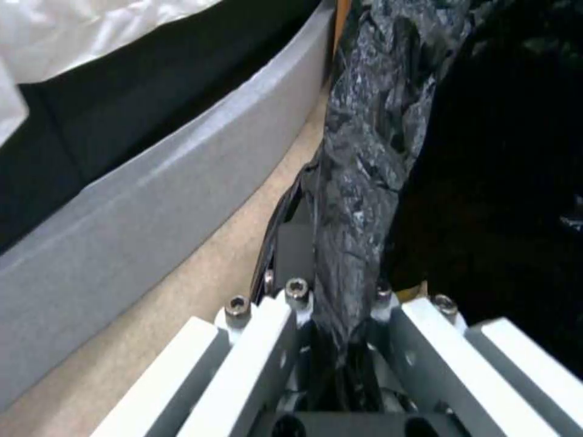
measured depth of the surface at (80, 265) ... 427 millimeters.
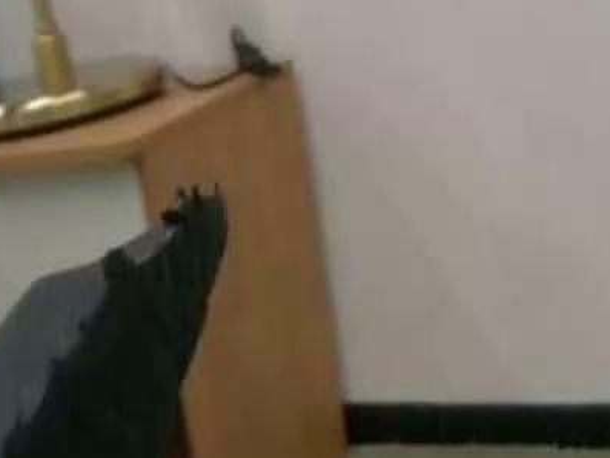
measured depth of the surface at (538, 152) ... 918 millimeters.
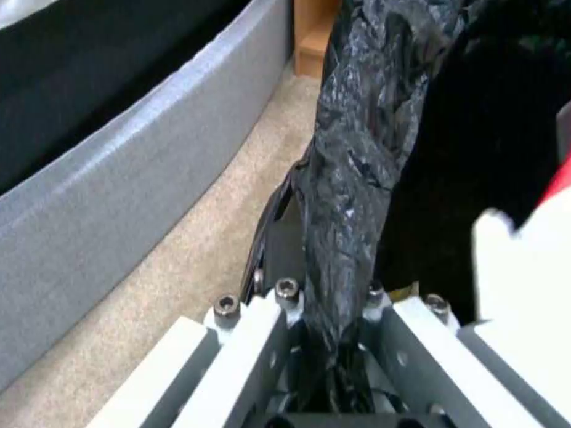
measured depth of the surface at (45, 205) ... 380 millimeters.
